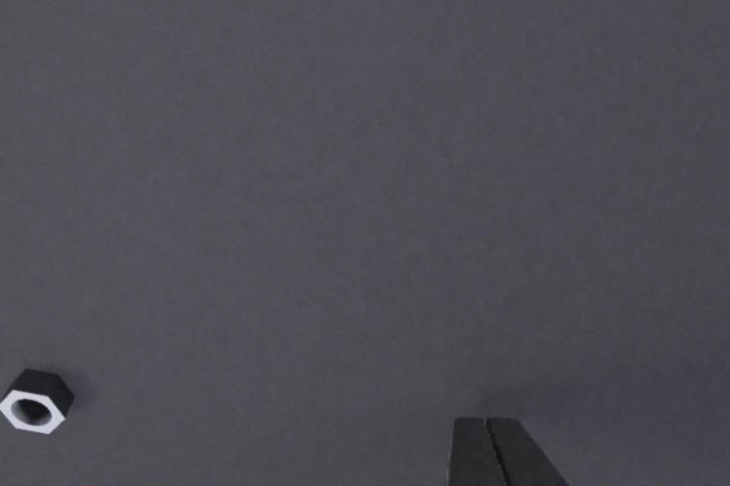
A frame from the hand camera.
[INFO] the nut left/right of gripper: Left
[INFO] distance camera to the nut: 11 cm
